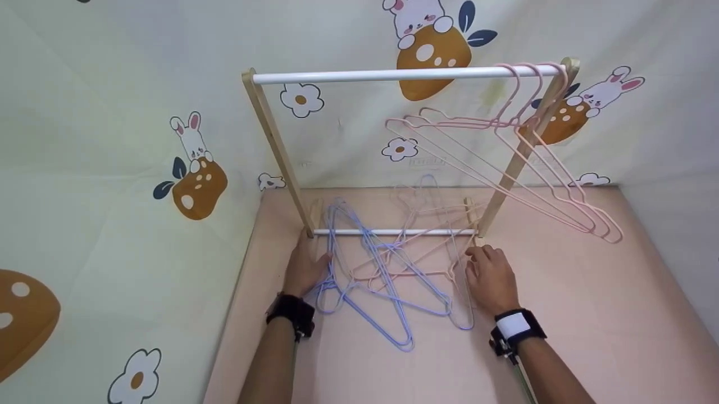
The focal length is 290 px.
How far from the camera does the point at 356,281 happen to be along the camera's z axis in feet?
2.246

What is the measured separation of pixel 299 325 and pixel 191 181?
13.03 inches

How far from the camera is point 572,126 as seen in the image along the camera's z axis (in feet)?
2.033

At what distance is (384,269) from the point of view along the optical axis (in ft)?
2.265

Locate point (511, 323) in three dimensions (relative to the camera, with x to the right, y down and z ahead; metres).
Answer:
(0.253, 0.212, 0.503)

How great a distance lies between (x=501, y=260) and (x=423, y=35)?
444 millimetres

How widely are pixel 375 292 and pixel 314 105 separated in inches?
16.81

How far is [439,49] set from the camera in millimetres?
477

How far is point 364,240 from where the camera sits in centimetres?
73.9

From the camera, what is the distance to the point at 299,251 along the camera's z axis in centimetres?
69.3

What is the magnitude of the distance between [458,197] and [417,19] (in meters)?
0.486

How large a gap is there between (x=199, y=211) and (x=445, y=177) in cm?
60.5

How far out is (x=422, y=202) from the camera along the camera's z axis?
811 millimetres

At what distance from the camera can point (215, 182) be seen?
0.589 metres

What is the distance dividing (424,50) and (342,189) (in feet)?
1.454

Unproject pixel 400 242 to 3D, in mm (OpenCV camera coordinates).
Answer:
(90, 105, 723)

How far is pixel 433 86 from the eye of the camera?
0.532 meters

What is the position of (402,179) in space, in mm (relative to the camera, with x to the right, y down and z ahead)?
(106, -55, 807)
